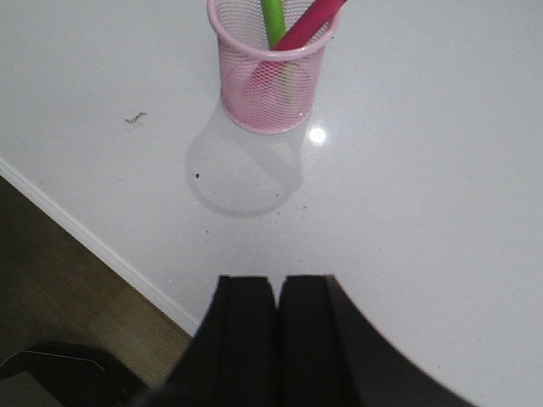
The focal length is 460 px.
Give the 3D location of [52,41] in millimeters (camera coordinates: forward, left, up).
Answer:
(404, 194, 144)

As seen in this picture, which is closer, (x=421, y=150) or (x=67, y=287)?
(x=421, y=150)

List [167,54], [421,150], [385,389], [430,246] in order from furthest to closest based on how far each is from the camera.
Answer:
1. [167,54]
2. [421,150]
3. [430,246]
4. [385,389]

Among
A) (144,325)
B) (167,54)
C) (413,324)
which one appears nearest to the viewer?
(413,324)

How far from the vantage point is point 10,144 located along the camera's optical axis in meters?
0.360

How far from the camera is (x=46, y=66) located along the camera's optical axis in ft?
1.287

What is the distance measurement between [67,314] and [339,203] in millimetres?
869

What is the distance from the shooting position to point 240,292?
10.6 centimetres

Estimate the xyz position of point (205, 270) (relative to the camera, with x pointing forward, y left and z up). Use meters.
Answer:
(0.329, 0.048, -0.048)

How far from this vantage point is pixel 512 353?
319 millimetres

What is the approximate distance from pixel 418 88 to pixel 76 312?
0.902 meters

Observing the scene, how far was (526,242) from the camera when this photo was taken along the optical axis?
1.159ft

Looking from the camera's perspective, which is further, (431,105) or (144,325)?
(144,325)

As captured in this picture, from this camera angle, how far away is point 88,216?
34.0cm

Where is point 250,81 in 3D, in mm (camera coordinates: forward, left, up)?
(321, 15, 86)

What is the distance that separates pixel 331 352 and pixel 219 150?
29.5cm

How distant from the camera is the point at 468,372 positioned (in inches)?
12.31

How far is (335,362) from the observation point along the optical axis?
0.086 metres

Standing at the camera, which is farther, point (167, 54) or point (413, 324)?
point (167, 54)

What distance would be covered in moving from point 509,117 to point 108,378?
2.862 feet

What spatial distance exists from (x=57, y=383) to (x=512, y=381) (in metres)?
0.837

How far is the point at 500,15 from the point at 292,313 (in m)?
0.466

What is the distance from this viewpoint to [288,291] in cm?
10.7
